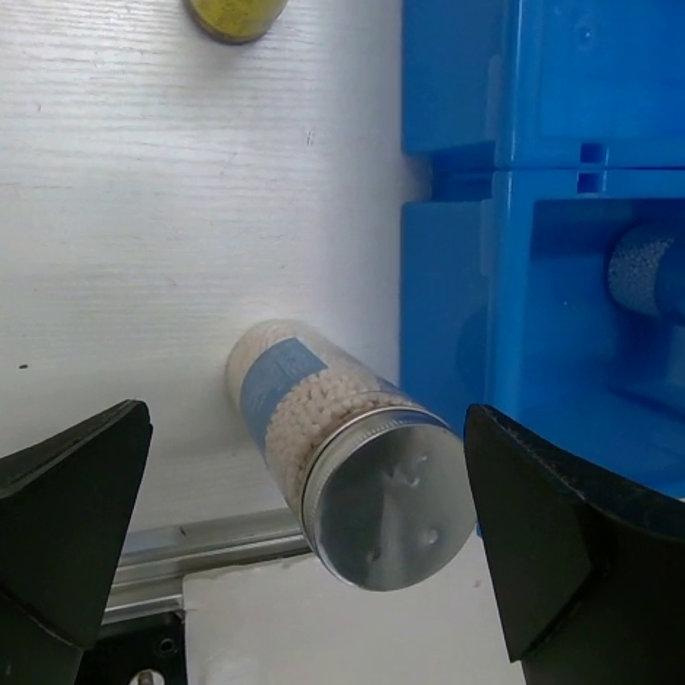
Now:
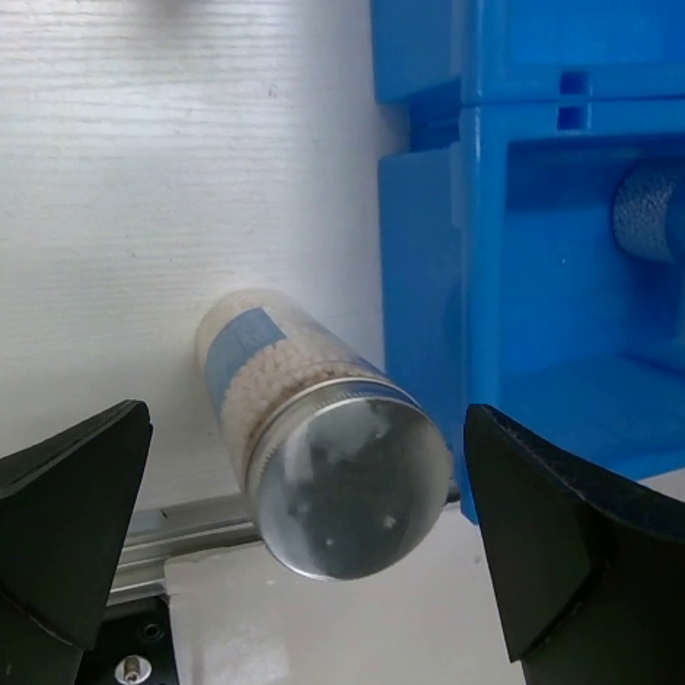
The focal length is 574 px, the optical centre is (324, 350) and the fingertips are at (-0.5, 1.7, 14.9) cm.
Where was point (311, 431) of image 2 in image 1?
[363, 455]
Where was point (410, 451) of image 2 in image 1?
[447, 473]
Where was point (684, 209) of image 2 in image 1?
[673, 270]
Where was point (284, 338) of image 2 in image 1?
[326, 368]
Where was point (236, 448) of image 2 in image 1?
[287, 469]
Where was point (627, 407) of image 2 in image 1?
[623, 441]
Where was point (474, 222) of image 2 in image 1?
[502, 270]
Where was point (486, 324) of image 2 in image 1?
[508, 361]
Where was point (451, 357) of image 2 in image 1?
[468, 389]
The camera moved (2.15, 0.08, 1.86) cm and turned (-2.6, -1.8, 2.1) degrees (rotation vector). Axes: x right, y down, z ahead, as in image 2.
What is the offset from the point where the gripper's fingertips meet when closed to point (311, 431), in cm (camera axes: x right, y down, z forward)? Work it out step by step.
Same point in image 1: (363, 455)
Lens distortion: small
With the camera's turn undone = (363, 455) rotated by (2.6, 1.8, -2.1) degrees = (384, 427)
Parallax in x = 384 - 311 = 73 px
Pixels from centre = 384 - 324 = 60 px
Depth = (focal length * move right - pixels from centre * move ahead) / parallax = (574 * 2.15 - 60 * 1.86) / 73 = (1234.1 - 111.6) / 73 = 1122.5 / 73 = 15.4 cm
Right of the camera = (x - centre x) * depth / focal length = (311 - 324) * 15.4 / 574 = -0.3 cm
Down from the camera = (y - centre y) * depth / focal length = (431 - 350) * 15.4 / 574 = 2.2 cm
Offset = (right, down, depth) - fingertips = (-0.3, 2.2, 15.4) - (-0.5, 1.7, 14.9) = (0.2, 0.5, 0.5) cm
Between the fingers? yes
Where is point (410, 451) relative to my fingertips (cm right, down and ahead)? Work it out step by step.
Same point in image 1: (447, 473)
Lens distortion: small
With the camera's turn undone = (447, 473) rotated by (2.6, 1.8, -2.1) degrees = (469, 442)
Parallax in x = 469 - 410 = 59 px
Pixels from centre = 469 - 324 = 145 px
Depth = (focal length * move right - pixels from centre * move ahead) / parallax = (574 * 2.15 - 145 * 1.86) / 59 = (1234.1 - 269.7) / 59 = 964.4 / 59 = 16.3 cm
Right of the camera = (x - centre x) * depth / focal length = (410 - 324) * 16.3 / 574 = 2.4 cm
Down from the camera = (y - centre y) * depth / focal length = (451 - 350) * 16.3 / 574 = 2.9 cm
Offset = (right, down, depth) - fingertips = (2.4, 2.9, 16.3) - (-0.5, 1.7, 14.9) = (2.9, 1.2, 1.4) cm
Between the fingers? no
